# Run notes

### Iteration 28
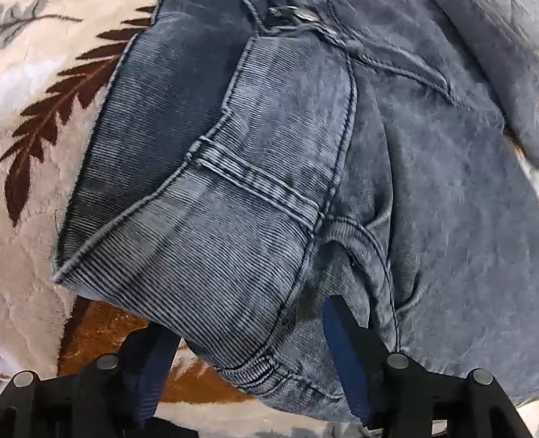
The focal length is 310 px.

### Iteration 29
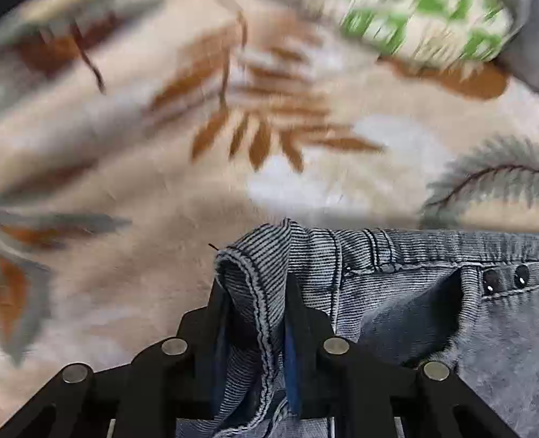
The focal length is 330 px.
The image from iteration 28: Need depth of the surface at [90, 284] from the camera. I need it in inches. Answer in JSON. {"value_in": 3.3}
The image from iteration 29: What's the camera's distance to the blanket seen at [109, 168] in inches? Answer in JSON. {"value_in": 6.3}
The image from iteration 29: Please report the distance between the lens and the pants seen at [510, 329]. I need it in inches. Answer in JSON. {"value_in": 5.7}
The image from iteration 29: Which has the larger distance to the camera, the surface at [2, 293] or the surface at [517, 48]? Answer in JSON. {"value": "surface at [517, 48]"}
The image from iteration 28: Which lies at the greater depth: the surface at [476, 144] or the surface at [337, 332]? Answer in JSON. {"value": "surface at [476, 144]"}
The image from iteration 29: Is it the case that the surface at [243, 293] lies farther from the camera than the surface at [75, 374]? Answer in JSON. {"value": true}
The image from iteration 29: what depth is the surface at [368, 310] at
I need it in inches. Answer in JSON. {"value_in": 5.2}
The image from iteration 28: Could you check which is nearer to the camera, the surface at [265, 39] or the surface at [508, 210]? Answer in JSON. {"value": "surface at [265, 39]"}
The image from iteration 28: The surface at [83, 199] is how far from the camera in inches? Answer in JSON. {"value_in": 4.1}
